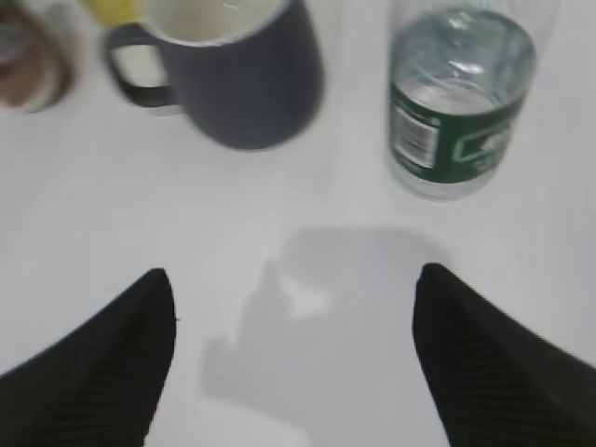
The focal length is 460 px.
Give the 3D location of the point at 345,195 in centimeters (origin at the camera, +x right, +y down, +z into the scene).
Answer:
(2.4, -0.6, 24.0)

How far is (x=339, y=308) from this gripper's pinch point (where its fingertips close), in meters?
0.101

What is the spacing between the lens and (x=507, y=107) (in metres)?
0.167

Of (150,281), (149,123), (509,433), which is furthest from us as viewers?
(149,123)

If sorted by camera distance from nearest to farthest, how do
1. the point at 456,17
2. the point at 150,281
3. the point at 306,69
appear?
the point at 150,281 → the point at 456,17 → the point at 306,69

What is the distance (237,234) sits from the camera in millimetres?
240

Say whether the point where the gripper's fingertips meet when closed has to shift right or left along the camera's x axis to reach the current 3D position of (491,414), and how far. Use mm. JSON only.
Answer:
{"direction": "right", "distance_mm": 34}

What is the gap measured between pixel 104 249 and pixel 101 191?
0.036m

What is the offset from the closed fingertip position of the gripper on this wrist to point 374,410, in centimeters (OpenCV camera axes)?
(3.3, 6.2, 7.7)

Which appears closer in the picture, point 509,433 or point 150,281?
point 509,433

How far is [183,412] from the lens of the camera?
0.687 ft

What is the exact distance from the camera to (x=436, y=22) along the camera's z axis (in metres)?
0.173

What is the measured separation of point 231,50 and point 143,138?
11.1 centimetres

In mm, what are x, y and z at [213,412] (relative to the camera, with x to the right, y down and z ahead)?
(-39, 93, 208)

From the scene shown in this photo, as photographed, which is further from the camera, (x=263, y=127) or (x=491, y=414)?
(x=263, y=127)

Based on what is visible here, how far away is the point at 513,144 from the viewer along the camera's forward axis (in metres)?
0.238

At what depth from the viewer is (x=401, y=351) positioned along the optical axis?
8.11 inches

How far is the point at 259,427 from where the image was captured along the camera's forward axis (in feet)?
0.664

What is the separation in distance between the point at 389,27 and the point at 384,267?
0.153m

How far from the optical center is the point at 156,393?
0.354ft

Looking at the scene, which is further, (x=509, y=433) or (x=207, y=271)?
(x=207, y=271)

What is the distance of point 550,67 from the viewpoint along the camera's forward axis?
0.255 m

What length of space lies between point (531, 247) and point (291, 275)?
0.114m

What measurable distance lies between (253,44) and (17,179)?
0.592ft

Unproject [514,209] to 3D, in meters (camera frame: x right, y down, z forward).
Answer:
(0.105, 0.001, 0.224)

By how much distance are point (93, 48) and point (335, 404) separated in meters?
0.273

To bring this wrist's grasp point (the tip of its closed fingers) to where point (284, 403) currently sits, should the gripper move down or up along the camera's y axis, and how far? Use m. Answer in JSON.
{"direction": "down", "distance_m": 0.062}
